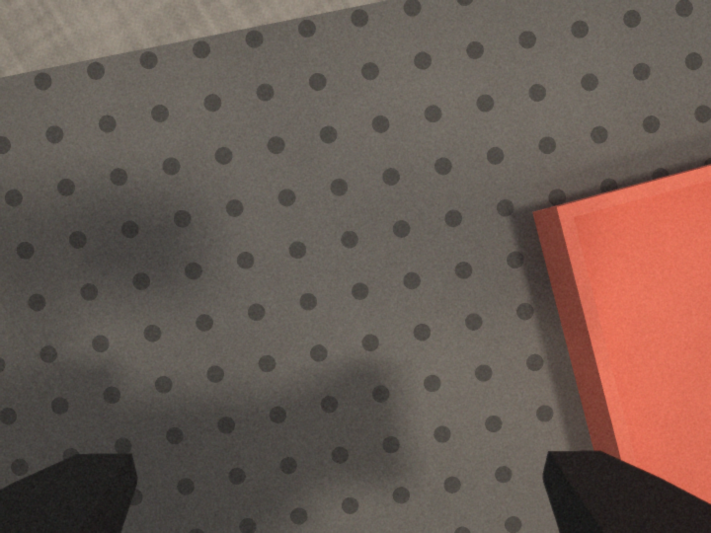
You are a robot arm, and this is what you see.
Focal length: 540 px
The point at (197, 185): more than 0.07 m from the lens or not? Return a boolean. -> True
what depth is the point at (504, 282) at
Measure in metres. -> About 0.163 m.
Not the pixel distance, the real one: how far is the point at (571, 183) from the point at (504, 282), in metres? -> About 0.036 m.
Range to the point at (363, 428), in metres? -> About 0.164 m.
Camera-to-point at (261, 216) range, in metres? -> About 0.161 m.
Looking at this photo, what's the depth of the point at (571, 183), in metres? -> About 0.162 m.
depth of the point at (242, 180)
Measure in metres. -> About 0.161 m.
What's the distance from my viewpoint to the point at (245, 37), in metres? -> About 0.160 m.
